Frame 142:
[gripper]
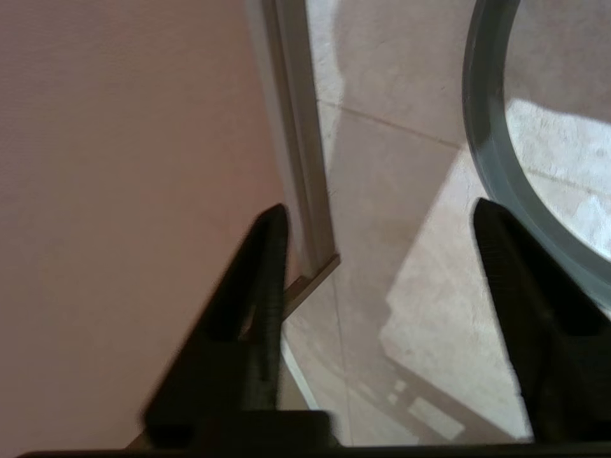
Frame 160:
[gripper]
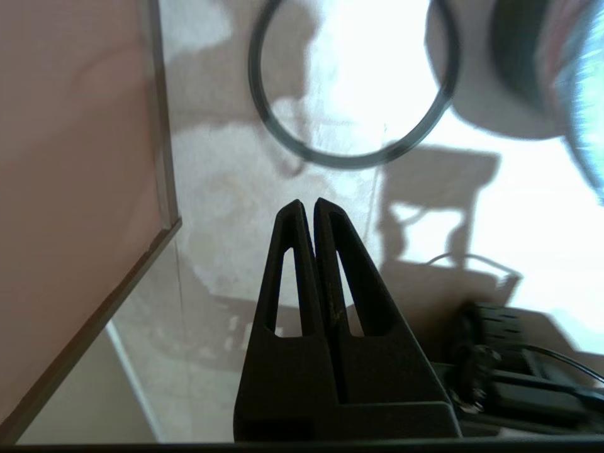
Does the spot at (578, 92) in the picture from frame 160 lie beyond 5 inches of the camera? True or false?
True.
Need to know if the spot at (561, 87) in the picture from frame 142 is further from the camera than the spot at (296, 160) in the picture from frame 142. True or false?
False.
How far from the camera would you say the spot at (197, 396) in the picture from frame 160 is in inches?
33.7 inches.
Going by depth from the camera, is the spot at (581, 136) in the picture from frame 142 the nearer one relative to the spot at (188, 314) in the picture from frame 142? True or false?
True.
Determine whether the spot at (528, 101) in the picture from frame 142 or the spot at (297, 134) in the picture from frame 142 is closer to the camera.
It's the spot at (528, 101) in the picture from frame 142.
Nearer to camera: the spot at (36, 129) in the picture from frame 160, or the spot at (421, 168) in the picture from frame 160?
The spot at (36, 129) in the picture from frame 160.
